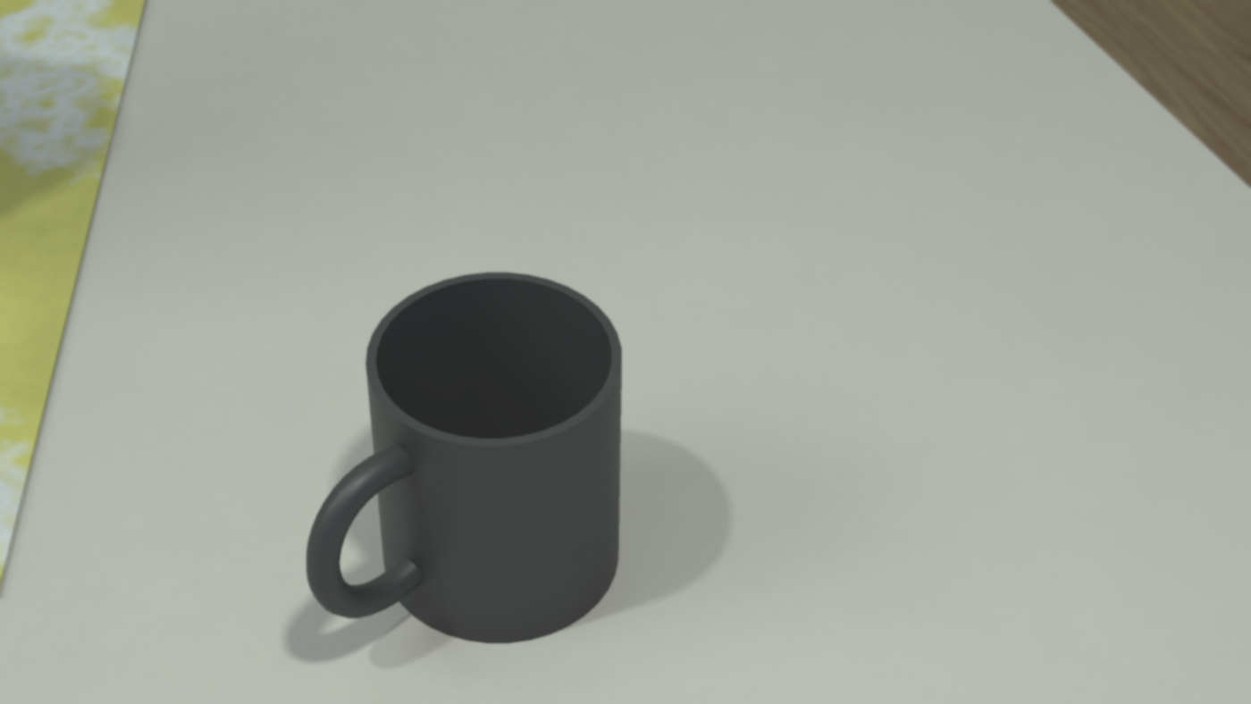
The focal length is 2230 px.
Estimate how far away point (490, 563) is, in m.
0.657
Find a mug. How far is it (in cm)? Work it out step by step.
Pixel: (485, 501)
Edge pixels: (447, 635), (515, 273)
Span in pixels = √((515 − 447)² + (635 − 273)²) = 368 px
Physical span ≈ 11.3 cm
Distance from the camera = focal length × physical span / span in pixels = 2230 × 11.3 / 368 = 68.5 cm
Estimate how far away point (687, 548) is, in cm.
71.2
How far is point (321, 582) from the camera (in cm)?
63.7
